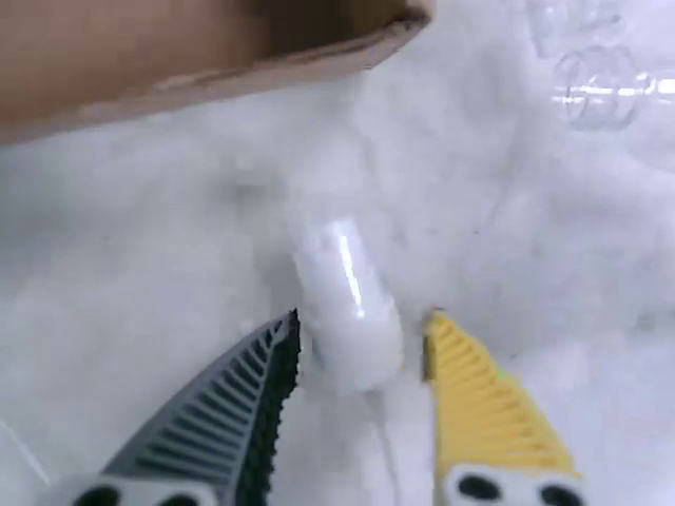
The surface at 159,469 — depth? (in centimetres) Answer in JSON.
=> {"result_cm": 8.1}
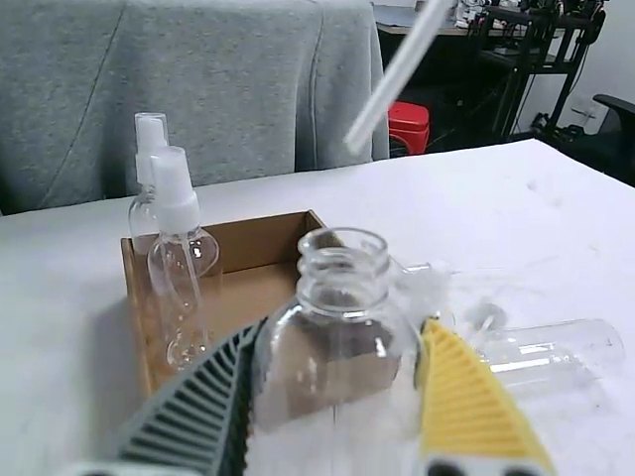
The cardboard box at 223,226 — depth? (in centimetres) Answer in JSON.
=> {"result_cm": 40.8}
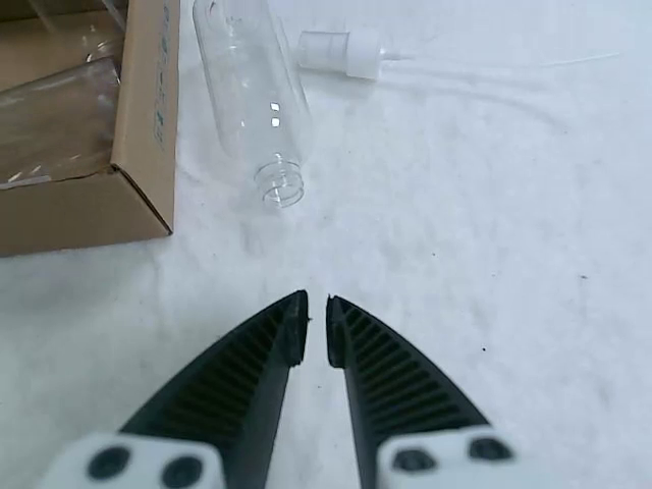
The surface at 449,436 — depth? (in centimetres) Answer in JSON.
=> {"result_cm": 7.9}
